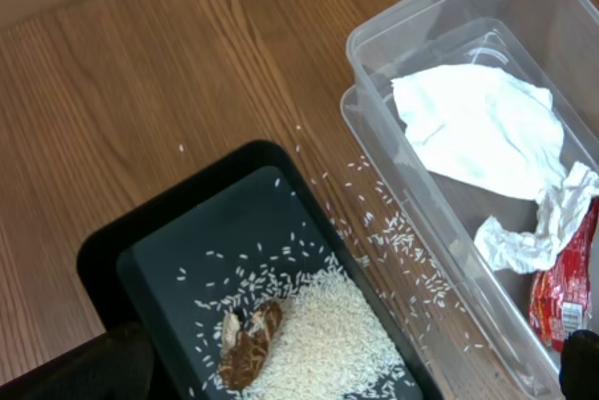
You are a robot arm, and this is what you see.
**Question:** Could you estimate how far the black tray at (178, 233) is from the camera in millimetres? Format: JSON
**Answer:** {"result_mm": 379}

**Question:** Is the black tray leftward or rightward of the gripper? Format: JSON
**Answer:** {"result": "left"}

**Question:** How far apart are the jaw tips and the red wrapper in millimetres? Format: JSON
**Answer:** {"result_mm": 317}

